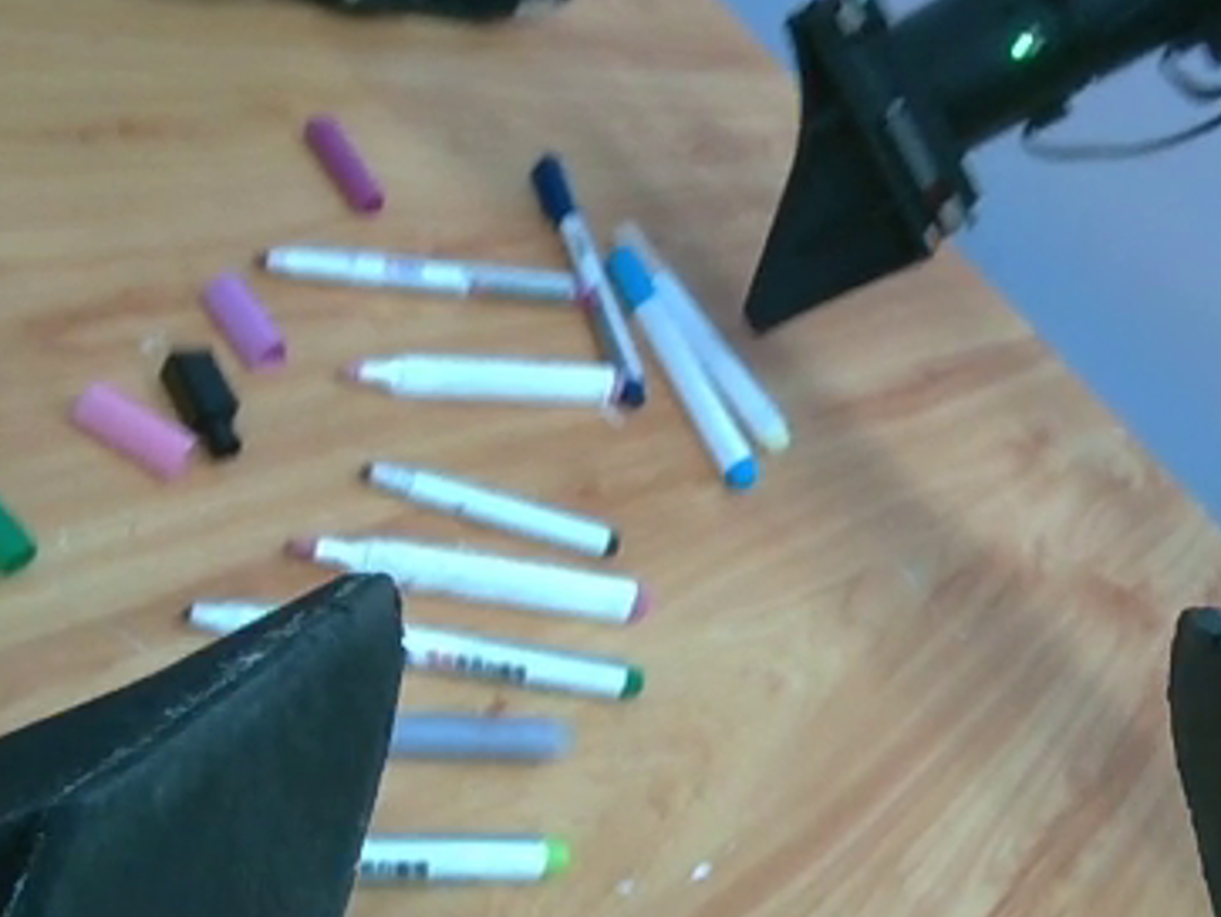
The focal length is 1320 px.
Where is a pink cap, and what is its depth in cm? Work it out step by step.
Position in the image: (163, 446)
Endpoints: (80, 396), (190, 463)
Size in pixels = √((190 - 80)² + (463 - 396)²) = 129 px
Physical size ≈ 3.3 cm
Depth = focal length · physical size / size in pixels = 1320 · 3.3 / 129 = 33.8 cm
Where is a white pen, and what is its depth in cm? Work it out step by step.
Position in the image: (423, 568)
Endpoints: (288, 547), (648, 602)
Size in pixels = √((648 - 288)² + (602 - 547)²) = 364 px
Physical size ≈ 11.2 cm
Depth = focal length · physical size / size in pixels = 1320 · 11.2 / 364 = 40.6 cm
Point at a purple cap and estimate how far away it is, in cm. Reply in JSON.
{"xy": [328, 136], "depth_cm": 48.4}
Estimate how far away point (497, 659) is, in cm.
36.5
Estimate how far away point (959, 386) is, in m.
0.679
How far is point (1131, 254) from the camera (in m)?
0.817
